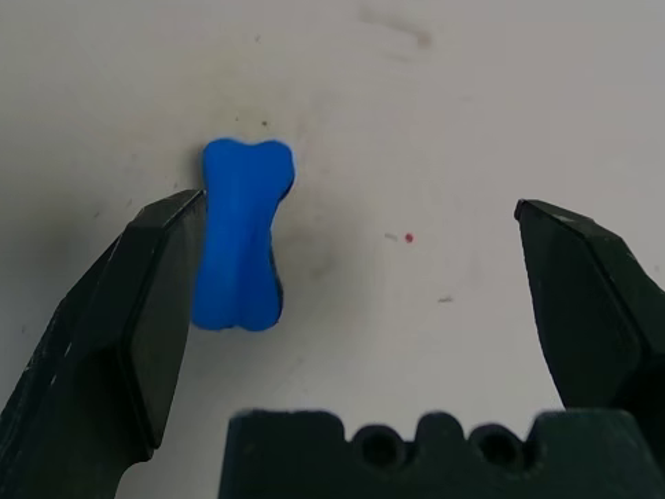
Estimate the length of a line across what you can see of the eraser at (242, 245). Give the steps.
Physical size ≈ 6.2 cm
Edges: (237, 326), (250, 144)
Apparent size = √((250 - 237)² + (326 - 144)²) = 182 px
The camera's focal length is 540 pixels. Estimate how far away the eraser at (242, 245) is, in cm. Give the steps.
Distance from the camera = focal length × physical size / apparent size = 540 × 6.2 / 182 = 18.4 cm
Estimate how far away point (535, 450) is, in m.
0.061
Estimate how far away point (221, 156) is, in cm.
18.8
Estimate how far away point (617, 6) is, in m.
0.226
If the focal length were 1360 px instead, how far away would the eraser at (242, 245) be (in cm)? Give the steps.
Distance from the camera = focal length × physical size / apparent size = 1360 × 6.2 / 182 = 46.3 cm
